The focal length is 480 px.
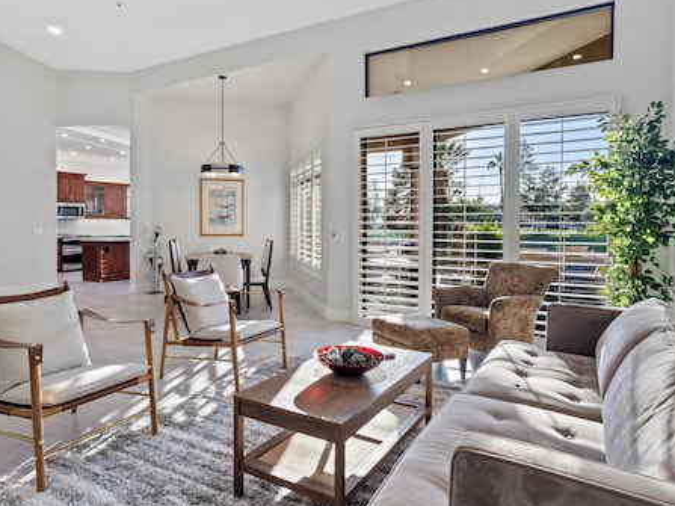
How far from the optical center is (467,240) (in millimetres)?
5014

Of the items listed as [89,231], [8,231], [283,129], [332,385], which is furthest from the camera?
[89,231]

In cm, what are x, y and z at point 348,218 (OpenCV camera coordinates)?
(12, -41, 582)

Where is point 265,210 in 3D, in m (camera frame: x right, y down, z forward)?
(-1.36, -0.78, 8.97)

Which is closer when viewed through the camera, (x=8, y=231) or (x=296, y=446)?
(x=296, y=446)

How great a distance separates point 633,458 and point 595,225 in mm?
3409

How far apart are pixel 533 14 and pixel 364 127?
1.96m

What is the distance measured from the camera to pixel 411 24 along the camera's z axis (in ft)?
17.9

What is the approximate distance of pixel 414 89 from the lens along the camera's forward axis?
213 inches

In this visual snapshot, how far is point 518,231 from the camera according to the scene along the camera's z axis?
478 cm

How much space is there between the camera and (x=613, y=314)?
2.92 meters

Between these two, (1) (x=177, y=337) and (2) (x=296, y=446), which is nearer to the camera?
(2) (x=296, y=446)

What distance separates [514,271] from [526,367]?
174 centimetres

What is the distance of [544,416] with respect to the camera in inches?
78.1

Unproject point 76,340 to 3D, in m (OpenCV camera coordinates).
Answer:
(-1.46, 0.49, 2.61)

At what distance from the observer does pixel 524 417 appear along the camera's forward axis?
1.94 metres

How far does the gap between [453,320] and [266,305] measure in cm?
377

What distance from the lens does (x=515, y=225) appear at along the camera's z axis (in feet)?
15.7

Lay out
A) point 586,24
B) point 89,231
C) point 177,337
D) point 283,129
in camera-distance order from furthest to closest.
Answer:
point 89,231, point 283,129, point 586,24, point 177,337

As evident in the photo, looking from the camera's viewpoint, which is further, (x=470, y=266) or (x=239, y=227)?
(x=239, y=227)

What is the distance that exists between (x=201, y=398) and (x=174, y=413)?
0.29m

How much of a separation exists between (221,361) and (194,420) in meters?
1.23

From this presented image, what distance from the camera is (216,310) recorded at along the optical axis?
3.80 metres
